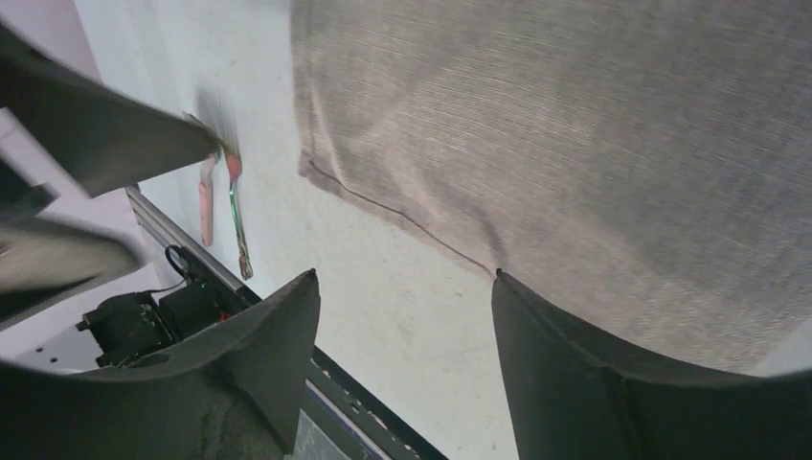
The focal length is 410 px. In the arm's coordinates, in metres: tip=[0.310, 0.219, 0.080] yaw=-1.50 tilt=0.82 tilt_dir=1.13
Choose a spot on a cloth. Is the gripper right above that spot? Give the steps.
Cloth: pixel (568, 134)
Where the gripper would land: (506, 212)
Offset right in the image: about 0.022 m
Offset up in the image: about 0.042 m
Image right, in the arm's axes = (cos(yaw), sin(yaw)) = (cos(-1.50), sin(-1.50)) = (0.071, -0.997)
Image up, in the arm's axes = (-sin(yaw), cos(yaw)) = (0.997, 0.071)
Move = offset right * image right + offset up * image up = 0.022 * (0.071, -0.997) + 0.042 * (0.997, 0.071) = (0.043, -0.019) m
Target = tip + move = (0.310, 0.219) + (0.043, -0.019) = (0.353, 0.200) m
Distance to move = sqrt(0.043^2 + (-0.019)^2) = 0.047 m
Lined up (within 0.02 m)? 0.047 >= 0.02, so no
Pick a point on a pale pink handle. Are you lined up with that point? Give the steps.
Pale pink handle: pixel (204, 189)
Where the gripper would land: (506, 212)
Offset right in the image: about -0.339 m
Offset up in the image: about -0.089 m (measured parallel to the ground, though from here the point appears above the landing spot)
Image right, in the arm's axes = (cos(yaw), sin(yaw)) = (cos(-1.50), sin(-1.50)) = (0.071, -0.997)
Image up, in the arm's axes = (-sin(yaw), cos(yaw)) = (0.997, 0.071)
Move = offset right * image right + offset up * image up = -0.339 * (0.071, -0.997) + (-0.089) * (0.997, 0.071) = (-0.113, 0.332) m
Target = tip + move = (0.310, 0.219) + (-0.113, 0.332) = (0.197, 0.551) m
Distance to move = sqrt((-0.113)^2 + 0.332^2) = 0.351 m
Lined up (within 0.02 m)? 0.351 >= 0.02, so no
